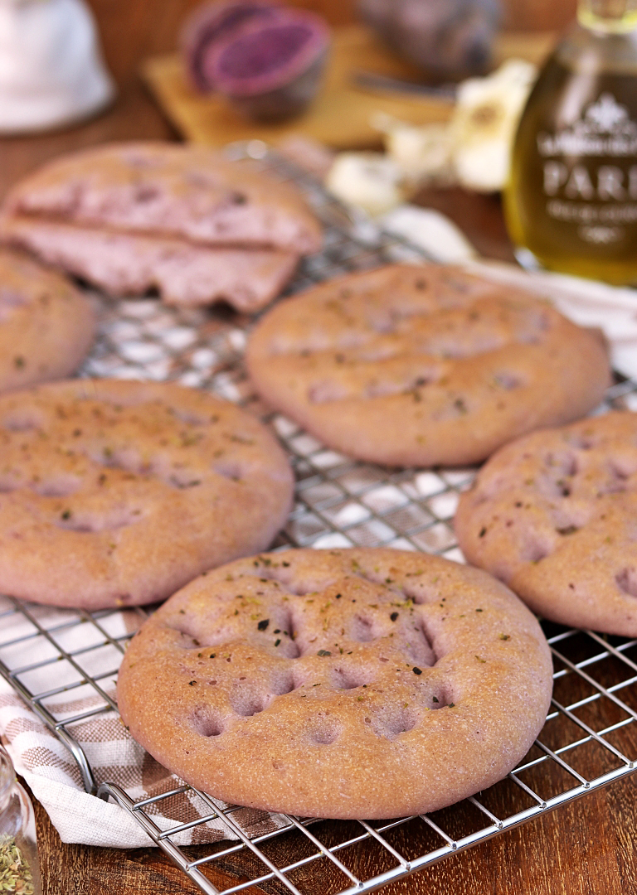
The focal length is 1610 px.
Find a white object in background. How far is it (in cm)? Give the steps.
Position in the image: (489, 123)
Edge pixels: (469, 189), (510, 59)
Apparent size = sqrt((510 - 469)^2 + (189 - 59)^2) = 136 px
Actual size ≈ 5.8 cm
Depth = focal length * actual size / apparent size = 1610 * 5.8 / 136 = 68.7 cm
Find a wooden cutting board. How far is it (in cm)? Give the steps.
Position in the image: (333, 100)
Edge pixels: (167, 114), (544, 57)
Apparent size = sqrt((544 - 167)^2 + (114 - 57)^2) = 381 px
Actual size ≈ 18.2 cm
Depth = focal length * actual size / apparent size = 1610 * 18.2 / 381 = 76.9 cm
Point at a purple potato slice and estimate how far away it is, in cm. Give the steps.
Position in the image: (272, 65)
Edge pixels: (226, 98), (327, 26)
Apparent size = sqrt((327 - 226)^2 + (98 - 26)^2) = 124 px
Actual size ≈ 5.6 cm
Depth = focal length * actual size / apparent size = 1610 * 5.6 / 124 = 72.7 cm
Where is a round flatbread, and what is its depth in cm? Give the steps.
Position in the image: (339, 682)
Edge pixels: (118, 685), (551, 682)
Apparent size = sqrt((551 - 118)^2 + (685 - 682)^2) = 433 px
Actual size ≈ 12.2 cm
Depth = focal length * actual size / apparent size = 1610 * 12.2 / 433 = 45.4 cm
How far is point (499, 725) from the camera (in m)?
0.444
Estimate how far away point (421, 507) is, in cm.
52.8
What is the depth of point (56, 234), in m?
0.627
